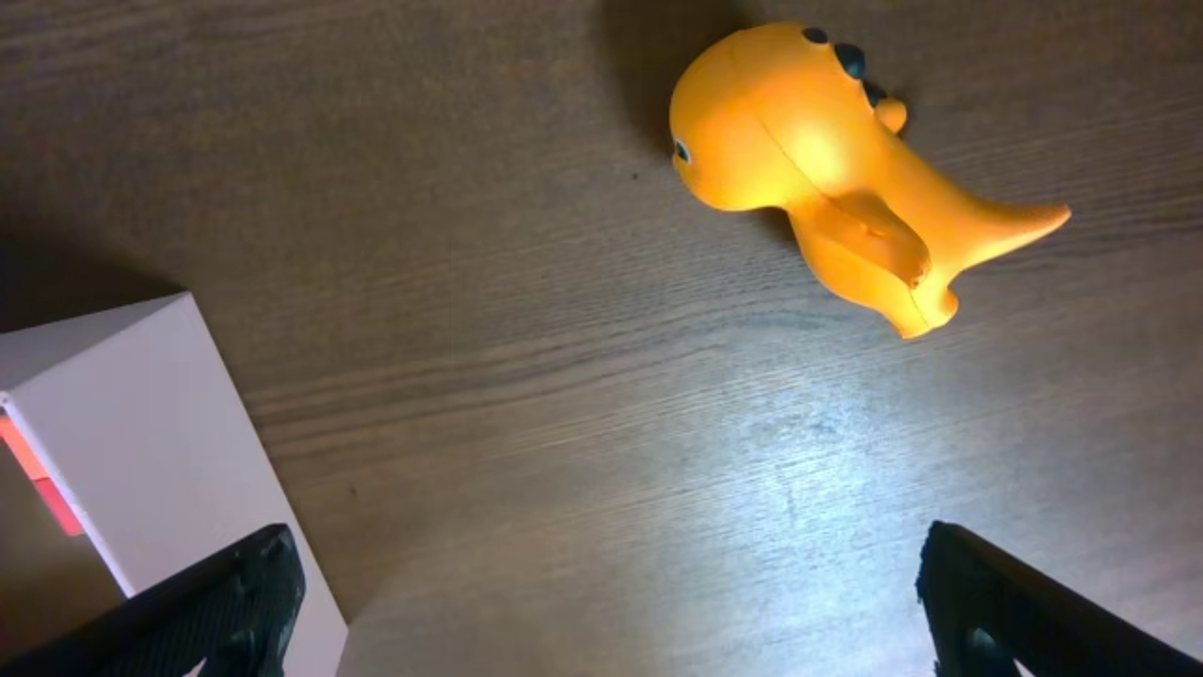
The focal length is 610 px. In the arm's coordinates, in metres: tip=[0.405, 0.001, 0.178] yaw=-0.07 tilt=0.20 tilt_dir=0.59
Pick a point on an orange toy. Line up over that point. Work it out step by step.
Orange toy: pixel (786, 128)
Spot straight below the gripper: (531, 290)
Error right in the image ≈ 0.083 m
Error up in the image ≈ 0.067 m
Image right, in the arm's axes = (cos(yaw), sin(yaw)) = (cos(-0.07), sin(-0.07)) = (0.998, -0.070)
Image up, in the arm's axes = (-sin(yaw), cos(yaw)) = (0.070, 0.998)
Move = error right · image right + error up · image up = 0.083 · (0.998, -0.070) + 0.067 · (0.070, 0.998) = (0.088, 0.061) m
Goal = tip + move = (0.405, 0.001) + (0.088, 0.061) = (0.493, 0.062) m
Length of the move = √(0.088² + 0.061²) = 0.107 m
Lined up before moving (within 0.02 m)? 0.107 ≥ 0.02, so no
